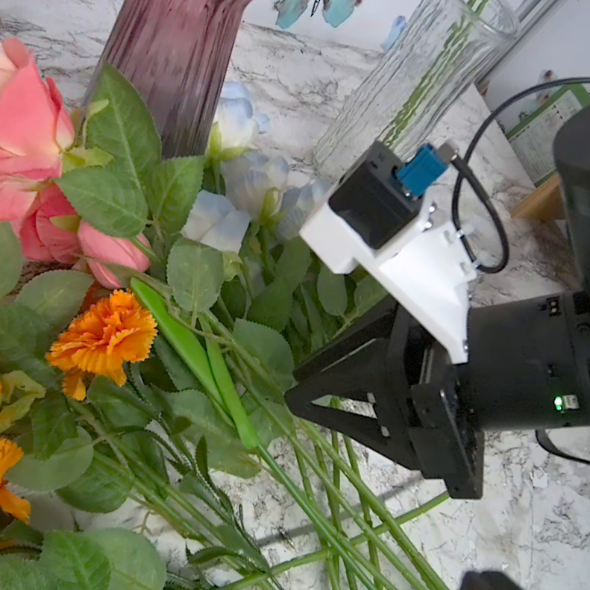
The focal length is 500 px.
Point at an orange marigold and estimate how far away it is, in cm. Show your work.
Pixel: (109, 338)
Endpoints: (75, 320), (124, 369)
Apparent size = sqrt((124 - 75)**2 + (369 - 320)**2) = 69 px
Real size ~ 3.7 cm
Depth = focal length * real size / apparent size = 500 * 3.7 / 69 = 26.8 cm
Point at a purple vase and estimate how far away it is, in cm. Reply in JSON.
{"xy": [159, 42], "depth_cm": 29.0}
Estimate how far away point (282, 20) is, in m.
0.632
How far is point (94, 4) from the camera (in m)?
0.506
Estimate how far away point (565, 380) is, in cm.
19.4
